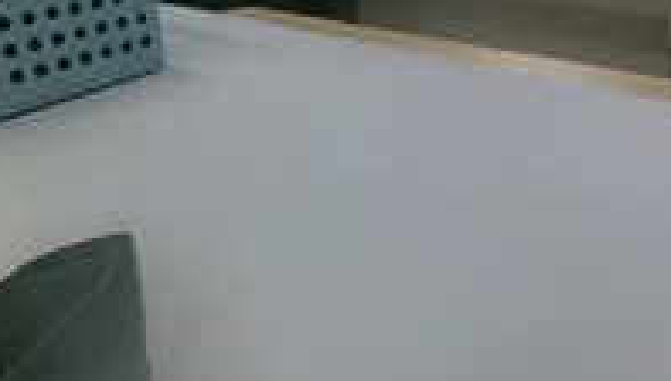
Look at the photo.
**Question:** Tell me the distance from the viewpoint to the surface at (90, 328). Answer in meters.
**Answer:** 0.079 m

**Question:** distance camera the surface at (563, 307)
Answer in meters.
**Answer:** 0.256 m

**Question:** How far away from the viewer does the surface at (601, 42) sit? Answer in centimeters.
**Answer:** 154.3 cm

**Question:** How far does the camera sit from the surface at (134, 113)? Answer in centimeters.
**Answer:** 46.1 cm

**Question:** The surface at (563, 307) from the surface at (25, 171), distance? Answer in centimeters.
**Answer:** 27.8 cm

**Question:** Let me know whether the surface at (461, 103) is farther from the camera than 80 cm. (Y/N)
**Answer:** N

